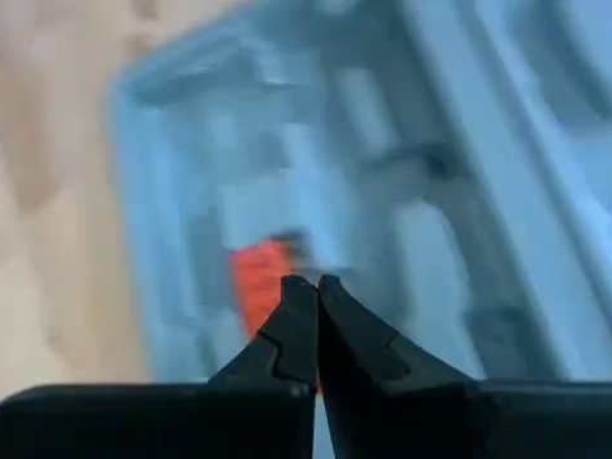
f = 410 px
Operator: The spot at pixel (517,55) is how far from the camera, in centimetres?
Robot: It's about 13.5 cm away.
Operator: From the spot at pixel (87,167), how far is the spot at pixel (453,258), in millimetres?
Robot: roughly 160 mm
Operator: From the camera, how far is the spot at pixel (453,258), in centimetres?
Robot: Around 12.7 cm.
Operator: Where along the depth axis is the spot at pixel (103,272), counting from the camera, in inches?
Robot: Roughly 6.7 in.
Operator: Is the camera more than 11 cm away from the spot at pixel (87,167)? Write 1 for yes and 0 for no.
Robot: 1
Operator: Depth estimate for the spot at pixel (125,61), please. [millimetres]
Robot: The camera is 189 mm from the spot at pixel (125,61).
